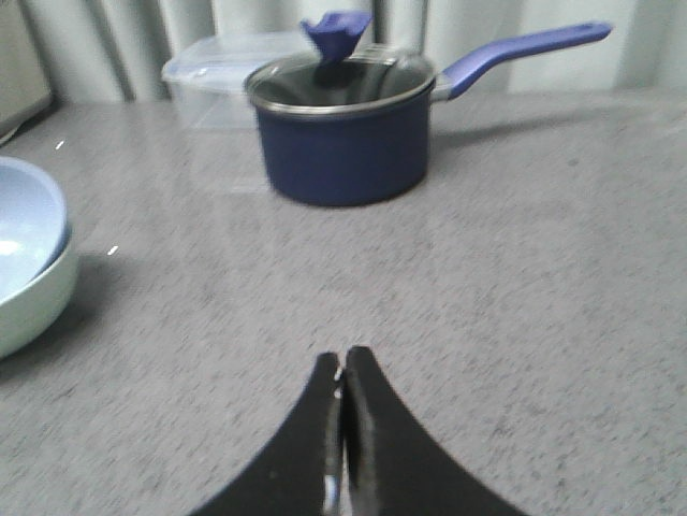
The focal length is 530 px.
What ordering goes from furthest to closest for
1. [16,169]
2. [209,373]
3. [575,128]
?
1. [575,128]
2. [16,169]
3. [209,373]

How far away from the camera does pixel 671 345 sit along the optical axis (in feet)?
1.001

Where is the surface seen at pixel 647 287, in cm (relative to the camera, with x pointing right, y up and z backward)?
(20.0, -2.7, -34.7)

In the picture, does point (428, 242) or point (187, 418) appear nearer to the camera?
point (187, 418)

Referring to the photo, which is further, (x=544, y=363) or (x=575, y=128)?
(x=575, y=128)

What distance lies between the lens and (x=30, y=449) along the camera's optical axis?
11.15 inches

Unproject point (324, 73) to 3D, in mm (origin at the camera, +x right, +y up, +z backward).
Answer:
(-14, 151, -466)

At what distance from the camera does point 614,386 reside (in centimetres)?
28.5

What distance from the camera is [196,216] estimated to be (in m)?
0.471

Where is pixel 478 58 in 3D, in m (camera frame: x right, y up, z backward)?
(0.126, 0.171, -0.486)

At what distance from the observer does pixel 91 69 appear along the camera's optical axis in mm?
733

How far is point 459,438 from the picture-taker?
0.267 meters

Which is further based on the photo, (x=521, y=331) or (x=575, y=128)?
(x=575, y=128)

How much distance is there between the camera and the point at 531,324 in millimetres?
328

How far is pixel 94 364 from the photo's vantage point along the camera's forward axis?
331mm

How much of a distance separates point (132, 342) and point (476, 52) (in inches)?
15.17

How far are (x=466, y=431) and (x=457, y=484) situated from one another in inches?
8.65

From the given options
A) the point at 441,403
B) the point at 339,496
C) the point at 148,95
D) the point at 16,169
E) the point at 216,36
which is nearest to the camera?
the point at 339,496

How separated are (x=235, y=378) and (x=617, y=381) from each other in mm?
213

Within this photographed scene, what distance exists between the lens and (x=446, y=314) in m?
0.341

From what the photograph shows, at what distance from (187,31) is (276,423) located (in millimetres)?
584

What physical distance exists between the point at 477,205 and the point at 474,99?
250 mm

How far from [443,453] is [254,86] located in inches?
17.01
